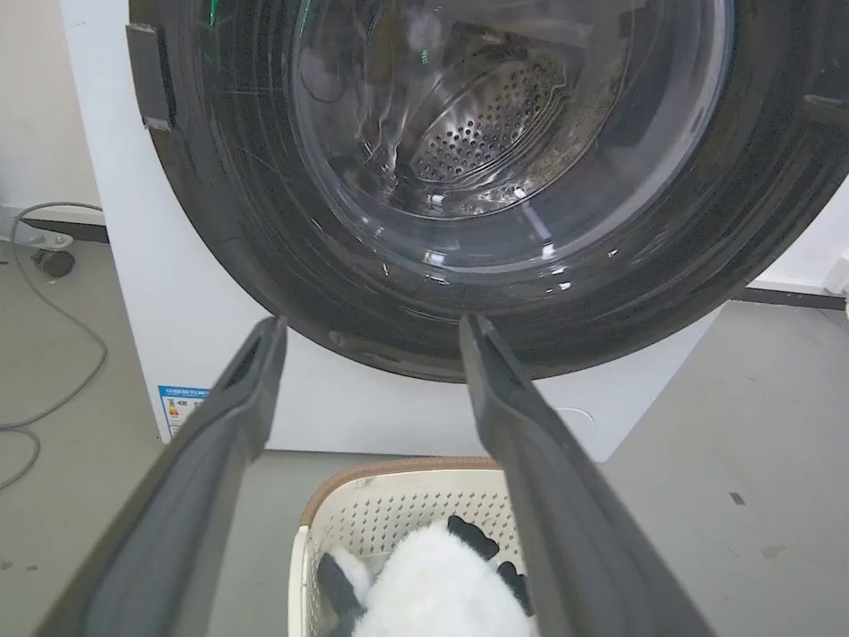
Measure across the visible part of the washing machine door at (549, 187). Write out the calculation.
True span ≈ 50.0 cm
Opposite edges: (172, 187), (838, 187)
Span in pixels = 838 − 172 = 666 px
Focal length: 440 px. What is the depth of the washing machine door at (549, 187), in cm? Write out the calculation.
Distance from the camera = focal length × true span ÷ span in pixels = 440 × 50.0 ÷ 666 = 33.0 cm
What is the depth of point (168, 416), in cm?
52.8
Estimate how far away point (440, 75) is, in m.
0.360
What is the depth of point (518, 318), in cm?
41.1
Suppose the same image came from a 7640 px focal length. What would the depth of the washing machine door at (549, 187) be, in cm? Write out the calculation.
Distance from the camera = focal length × true span ÷ span in pixels = 7640 × 50.0 ÷ 666 = 573.6 cm
